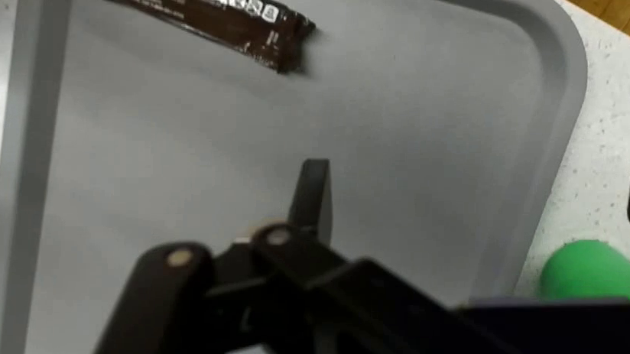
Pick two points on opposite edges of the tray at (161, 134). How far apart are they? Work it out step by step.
Physical size ≈ 31.0 cm
Edge pixels: (4, 130), (548, 192)
Apparent size = √((548 − 4)² + (192 − 130)²) = 548 px
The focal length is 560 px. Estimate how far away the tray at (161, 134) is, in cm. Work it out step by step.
Depth = focal length × physical size / apparent size = 560 × 31.0 / 548 = 31.7 cm
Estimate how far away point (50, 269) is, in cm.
34.0
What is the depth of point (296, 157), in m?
0.328
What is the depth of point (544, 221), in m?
0.344
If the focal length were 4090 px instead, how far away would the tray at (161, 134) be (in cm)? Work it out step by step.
Depth = focal length × physical size / apparent size = 4090 × 31.0 / 548 = 231.4 cm
